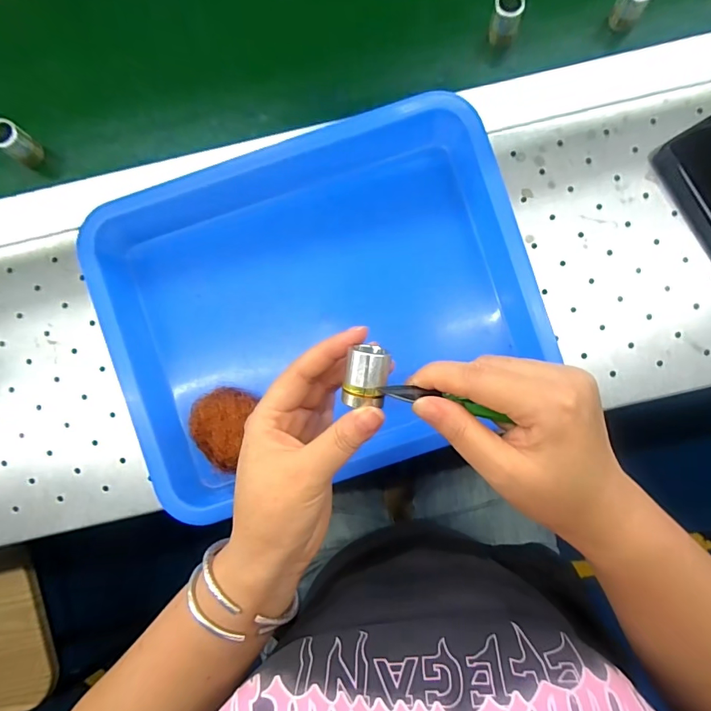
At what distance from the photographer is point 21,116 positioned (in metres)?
0.420

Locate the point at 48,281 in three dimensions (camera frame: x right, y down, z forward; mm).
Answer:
(-255, -57, 395)

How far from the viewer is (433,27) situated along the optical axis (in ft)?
1.347

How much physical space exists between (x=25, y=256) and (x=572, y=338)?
0.462 m

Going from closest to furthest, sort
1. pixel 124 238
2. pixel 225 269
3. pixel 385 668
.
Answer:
pixel 385 668
pixel 124 238
pixel 225 269

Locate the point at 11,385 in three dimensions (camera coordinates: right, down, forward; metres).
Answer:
(-0.287, 0.029, 0.388)

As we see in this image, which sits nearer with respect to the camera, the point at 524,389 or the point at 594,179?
the point at 524,389

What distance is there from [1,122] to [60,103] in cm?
5.4

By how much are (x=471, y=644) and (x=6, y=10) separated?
24.71 inches

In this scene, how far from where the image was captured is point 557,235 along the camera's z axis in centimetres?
37.0

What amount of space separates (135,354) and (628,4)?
48.2 centimetres

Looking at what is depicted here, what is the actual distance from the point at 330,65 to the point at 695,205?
328 millimetres

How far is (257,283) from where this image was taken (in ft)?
1.362

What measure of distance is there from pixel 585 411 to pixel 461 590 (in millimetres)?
188

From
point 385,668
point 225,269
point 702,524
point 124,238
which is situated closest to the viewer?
point 385,668

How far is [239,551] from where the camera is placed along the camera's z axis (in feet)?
0.759

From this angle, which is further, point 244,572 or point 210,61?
point 210,61

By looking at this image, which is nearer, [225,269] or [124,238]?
[124,238]

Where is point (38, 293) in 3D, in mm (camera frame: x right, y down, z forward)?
(-262, -48, 394)

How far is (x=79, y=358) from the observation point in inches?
15.31

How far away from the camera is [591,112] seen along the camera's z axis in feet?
1.250

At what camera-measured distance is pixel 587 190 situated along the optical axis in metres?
0.372

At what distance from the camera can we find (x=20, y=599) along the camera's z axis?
635 mm
